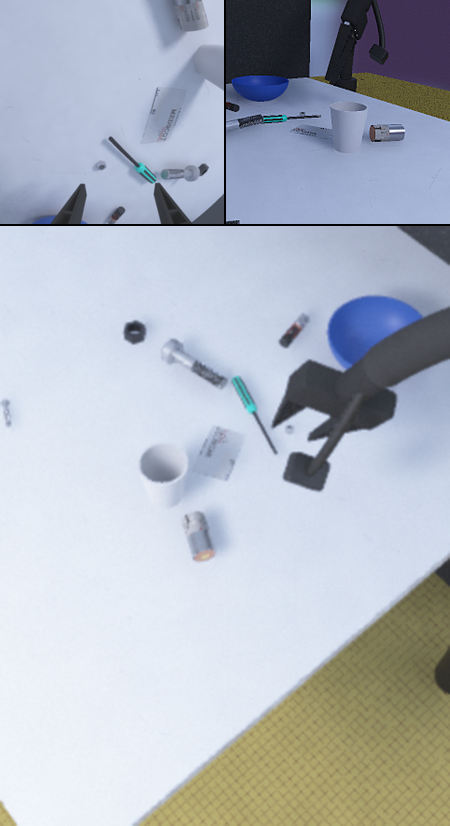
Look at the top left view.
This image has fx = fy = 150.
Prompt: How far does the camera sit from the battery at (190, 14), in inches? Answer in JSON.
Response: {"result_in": 4.5}

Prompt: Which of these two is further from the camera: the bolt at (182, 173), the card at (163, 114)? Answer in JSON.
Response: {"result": "bolt"}

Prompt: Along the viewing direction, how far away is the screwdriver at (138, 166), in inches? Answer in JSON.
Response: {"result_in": 8.5}

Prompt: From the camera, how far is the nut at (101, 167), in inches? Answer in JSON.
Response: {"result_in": 8.0}

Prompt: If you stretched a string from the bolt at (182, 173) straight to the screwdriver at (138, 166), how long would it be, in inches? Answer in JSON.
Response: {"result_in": 4.4}

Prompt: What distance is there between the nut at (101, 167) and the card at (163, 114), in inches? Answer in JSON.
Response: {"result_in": 4.4}

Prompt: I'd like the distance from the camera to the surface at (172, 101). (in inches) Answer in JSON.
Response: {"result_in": 7.6}

